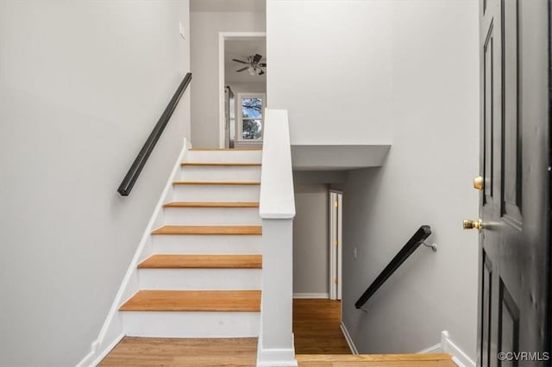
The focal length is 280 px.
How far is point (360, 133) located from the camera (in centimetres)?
257

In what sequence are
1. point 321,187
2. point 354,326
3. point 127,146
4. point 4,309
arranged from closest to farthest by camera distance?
point 4,309 → point 127,146 → point 354,326 → point 321,187

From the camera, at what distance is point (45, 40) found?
3.71 ft

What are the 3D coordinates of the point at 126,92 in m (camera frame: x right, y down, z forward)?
(-0.95, -0.58, 1.79)

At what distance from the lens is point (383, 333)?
8.14ft

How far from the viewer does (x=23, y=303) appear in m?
1.02

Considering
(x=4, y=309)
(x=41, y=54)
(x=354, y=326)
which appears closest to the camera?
(x=4, y=309)

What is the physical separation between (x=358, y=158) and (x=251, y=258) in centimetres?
144

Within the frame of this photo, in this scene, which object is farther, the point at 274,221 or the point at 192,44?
the point at 192,44

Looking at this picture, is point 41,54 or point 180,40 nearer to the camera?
point 41,54

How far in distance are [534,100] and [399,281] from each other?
2013 millimetres

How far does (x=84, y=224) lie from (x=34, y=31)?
0.84 m

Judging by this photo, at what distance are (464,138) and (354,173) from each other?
7.14 ft

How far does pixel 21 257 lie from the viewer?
3.34ft

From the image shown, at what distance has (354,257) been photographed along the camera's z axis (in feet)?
11.6

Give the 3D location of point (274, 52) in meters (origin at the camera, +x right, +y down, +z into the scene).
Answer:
(-0.01, -1.22, 2.60)

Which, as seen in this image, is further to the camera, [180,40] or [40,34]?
[180,40]

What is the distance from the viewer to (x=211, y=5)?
13.5 feet

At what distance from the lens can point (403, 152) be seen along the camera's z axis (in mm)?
2232

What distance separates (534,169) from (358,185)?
9.80 ft

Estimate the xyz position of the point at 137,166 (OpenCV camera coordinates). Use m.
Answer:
(-0.85, -0.10, 1.73)

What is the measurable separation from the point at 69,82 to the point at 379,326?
2.93 metres

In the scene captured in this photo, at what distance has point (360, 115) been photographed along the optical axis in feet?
8.44
